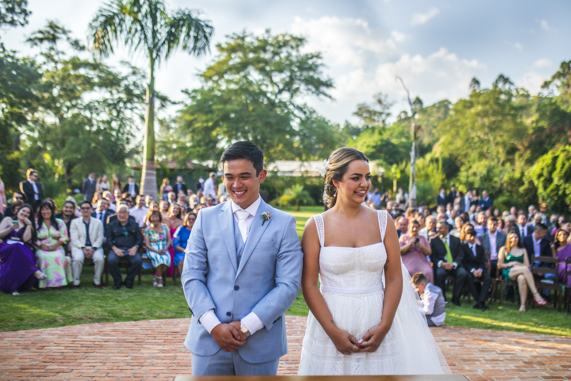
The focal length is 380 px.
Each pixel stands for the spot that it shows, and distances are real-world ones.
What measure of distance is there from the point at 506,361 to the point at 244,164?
14.3 feet

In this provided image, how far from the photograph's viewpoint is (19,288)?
7.12 metres

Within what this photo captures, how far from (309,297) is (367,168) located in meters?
1.01

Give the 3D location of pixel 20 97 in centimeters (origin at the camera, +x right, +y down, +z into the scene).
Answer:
(-1372, -482, 1967)

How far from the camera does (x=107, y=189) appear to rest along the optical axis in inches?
541

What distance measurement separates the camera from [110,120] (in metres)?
25.2

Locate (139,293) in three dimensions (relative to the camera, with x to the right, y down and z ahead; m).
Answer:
(-2.88, 2.02, 7.51)

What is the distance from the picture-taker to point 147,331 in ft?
17.6

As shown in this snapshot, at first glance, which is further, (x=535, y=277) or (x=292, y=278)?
(x=535, y=277)

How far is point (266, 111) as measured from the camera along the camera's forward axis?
902 inches

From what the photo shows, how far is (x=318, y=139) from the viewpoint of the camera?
23953 millimetres

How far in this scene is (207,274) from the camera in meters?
2.50

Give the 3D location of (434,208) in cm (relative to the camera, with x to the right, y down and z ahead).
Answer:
(698, 86, 1778)

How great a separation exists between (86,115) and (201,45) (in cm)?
1506

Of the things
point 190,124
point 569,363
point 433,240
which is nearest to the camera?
point 569,363

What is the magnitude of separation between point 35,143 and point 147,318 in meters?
22.6

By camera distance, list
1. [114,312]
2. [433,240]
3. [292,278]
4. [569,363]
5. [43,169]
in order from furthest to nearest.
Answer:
[43,169], [433,240], [114,312], [569,363], [292,278]

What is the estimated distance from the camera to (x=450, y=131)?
120ft

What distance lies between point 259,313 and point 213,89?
23219 millimetres

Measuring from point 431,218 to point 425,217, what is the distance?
353 cm

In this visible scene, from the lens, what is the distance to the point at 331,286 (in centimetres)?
281

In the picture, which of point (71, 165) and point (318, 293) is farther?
point (71, 165)

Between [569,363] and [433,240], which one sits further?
[433,240]
